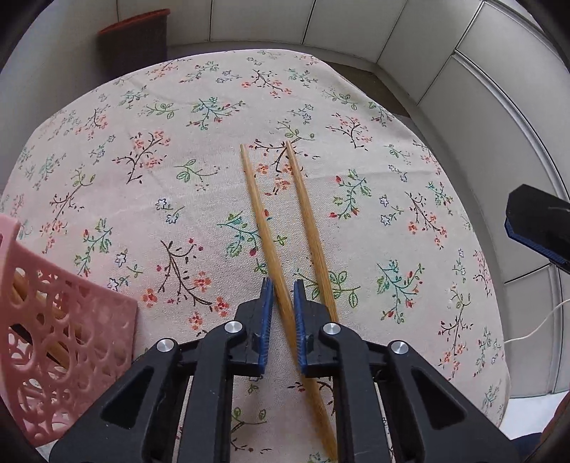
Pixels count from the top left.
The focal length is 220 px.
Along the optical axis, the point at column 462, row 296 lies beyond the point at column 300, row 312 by six centimetres.
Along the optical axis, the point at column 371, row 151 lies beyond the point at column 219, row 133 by three centimetres.
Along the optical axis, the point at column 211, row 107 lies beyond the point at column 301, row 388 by seven centimetres.
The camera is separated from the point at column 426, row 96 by sixty centimetres.
